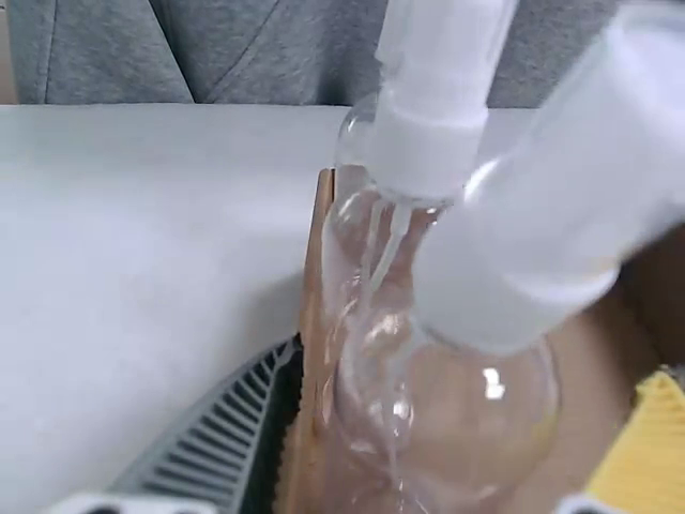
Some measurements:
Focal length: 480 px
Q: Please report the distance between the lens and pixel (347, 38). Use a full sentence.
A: Along the camera's viewing axis, pixel (347, 38) is 0.336 m out.
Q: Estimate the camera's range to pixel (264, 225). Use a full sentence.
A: The picture puts pixel (264, 225) at a depth of 0.270 m.
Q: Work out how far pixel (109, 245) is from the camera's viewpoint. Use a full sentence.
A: Pixel (109, 245) lies at roughly 0.250 m from the camera.
